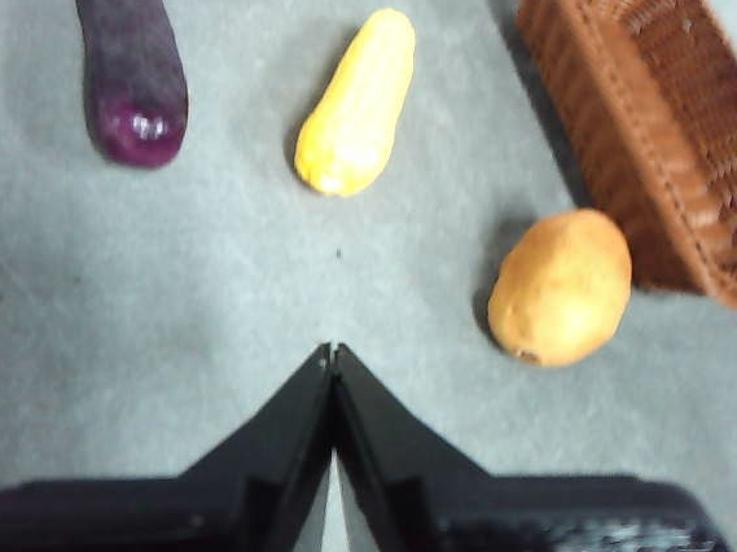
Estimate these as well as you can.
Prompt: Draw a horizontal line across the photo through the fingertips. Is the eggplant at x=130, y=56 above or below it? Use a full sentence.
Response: The eggplant at x=130, y=56 appears above the fingertips in the photo.

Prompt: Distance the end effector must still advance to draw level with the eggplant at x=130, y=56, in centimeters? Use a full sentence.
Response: Along the tool axis, the eggplant at x=130, y=56 sits beyond the tool tip by 13.4 centimeters.

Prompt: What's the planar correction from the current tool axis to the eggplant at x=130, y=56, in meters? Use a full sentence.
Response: Aligning the claw with the eggplant at x=130, y=56 in the gripper frame takes 0.081 meters left and 0.059 meters up.

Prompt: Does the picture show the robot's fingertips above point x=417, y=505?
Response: Yes.

